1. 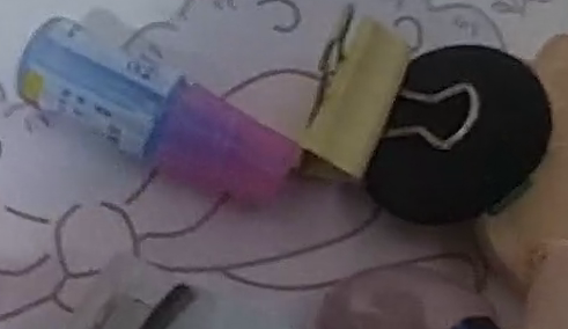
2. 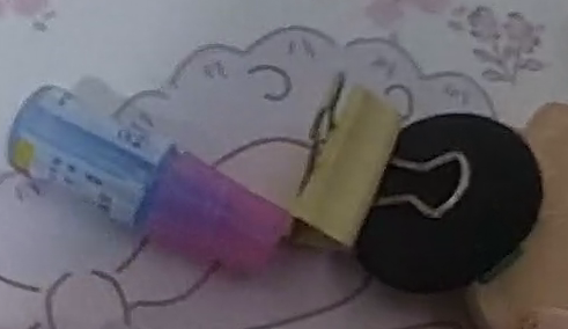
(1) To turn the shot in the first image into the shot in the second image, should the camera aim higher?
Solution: yes
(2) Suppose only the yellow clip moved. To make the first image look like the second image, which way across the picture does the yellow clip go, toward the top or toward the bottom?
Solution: toward the bottom
